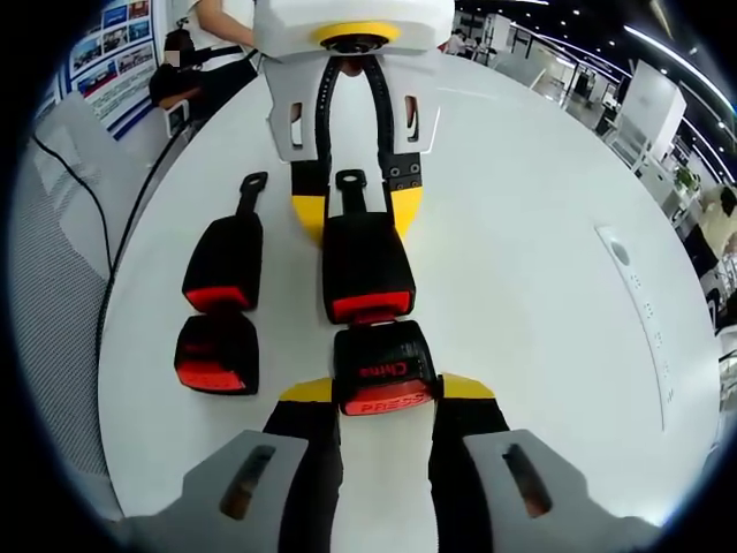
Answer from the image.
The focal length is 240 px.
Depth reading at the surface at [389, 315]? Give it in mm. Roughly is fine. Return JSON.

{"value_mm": 143}

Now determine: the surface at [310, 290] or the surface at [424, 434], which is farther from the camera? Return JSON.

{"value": "surface at [310, 290]"}

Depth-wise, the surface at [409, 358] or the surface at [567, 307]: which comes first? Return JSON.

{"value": "surface at [409, 358]"}

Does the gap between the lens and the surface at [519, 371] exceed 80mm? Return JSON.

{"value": true}

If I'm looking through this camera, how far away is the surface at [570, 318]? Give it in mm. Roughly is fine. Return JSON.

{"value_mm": 159}

